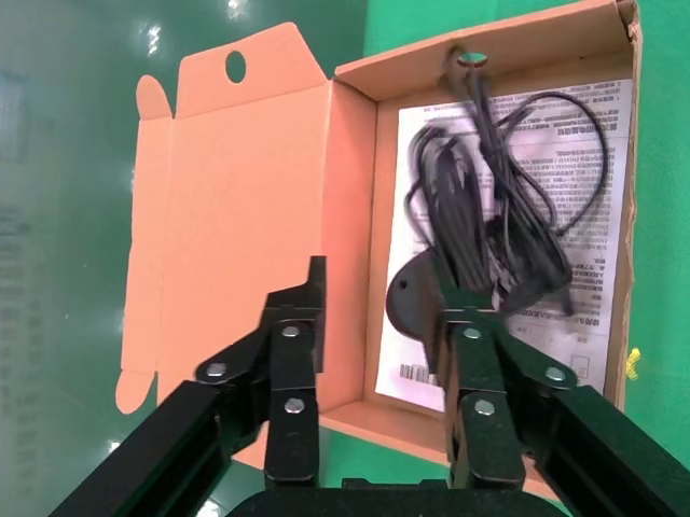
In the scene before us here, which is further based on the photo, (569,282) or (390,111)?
(390,111)

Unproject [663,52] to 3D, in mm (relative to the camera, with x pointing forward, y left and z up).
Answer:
(229, -156, 101)

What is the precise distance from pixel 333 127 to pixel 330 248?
7.9 cm

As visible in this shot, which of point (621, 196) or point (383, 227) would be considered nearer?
point (621, 196)

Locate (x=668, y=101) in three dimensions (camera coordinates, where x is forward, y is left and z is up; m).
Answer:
(0.227, -0.158, 0.076)

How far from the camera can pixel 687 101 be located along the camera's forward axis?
0.222 m

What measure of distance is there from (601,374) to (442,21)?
0.235 meters

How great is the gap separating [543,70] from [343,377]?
226 mm

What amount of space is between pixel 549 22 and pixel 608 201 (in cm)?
9.3

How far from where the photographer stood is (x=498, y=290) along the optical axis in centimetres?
25.6

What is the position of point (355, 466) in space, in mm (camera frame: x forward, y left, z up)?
(343, -8, -154)

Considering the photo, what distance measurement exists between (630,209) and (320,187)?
0.177 metres

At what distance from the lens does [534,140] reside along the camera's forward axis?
0.861 ft

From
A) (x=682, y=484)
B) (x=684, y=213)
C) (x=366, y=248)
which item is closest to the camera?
(x=682, y=484)

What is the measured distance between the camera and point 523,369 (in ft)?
0.361

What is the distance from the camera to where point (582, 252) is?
0.814 feet

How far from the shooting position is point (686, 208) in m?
0.222

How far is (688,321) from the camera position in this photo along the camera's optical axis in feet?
0.726

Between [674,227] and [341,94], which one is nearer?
[674,227]

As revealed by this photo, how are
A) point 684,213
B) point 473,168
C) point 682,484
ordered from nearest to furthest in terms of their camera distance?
point 682,484, point 684,213, point 473,168

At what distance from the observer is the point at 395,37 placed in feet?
1.071

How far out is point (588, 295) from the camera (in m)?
0.245

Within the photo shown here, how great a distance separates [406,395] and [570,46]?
0.746 ft
